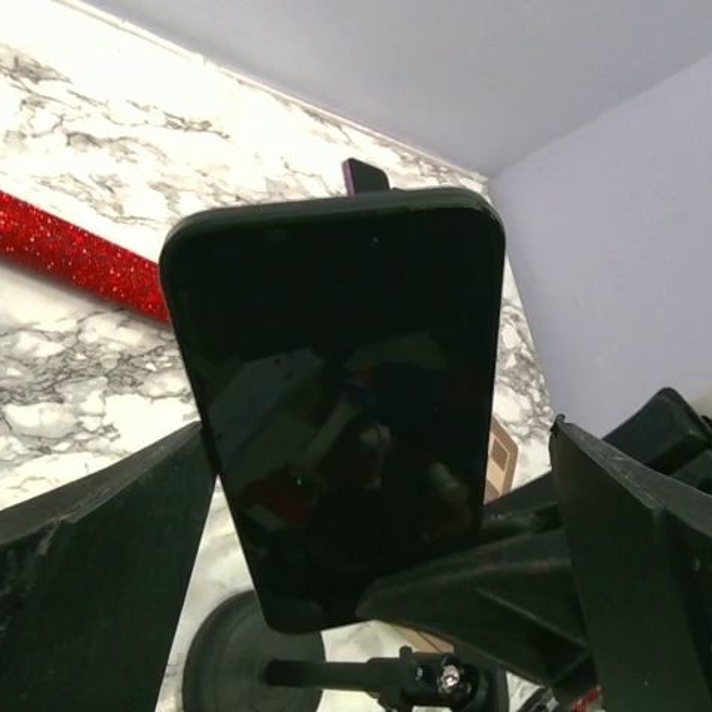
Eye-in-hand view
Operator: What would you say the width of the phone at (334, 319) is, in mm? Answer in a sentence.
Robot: The width across the phone at (334, 319) works out to 71 mm.
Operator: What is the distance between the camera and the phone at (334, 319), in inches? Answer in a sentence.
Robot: Measured from the camera, the phone at (334, 319) is 5.0 in away.
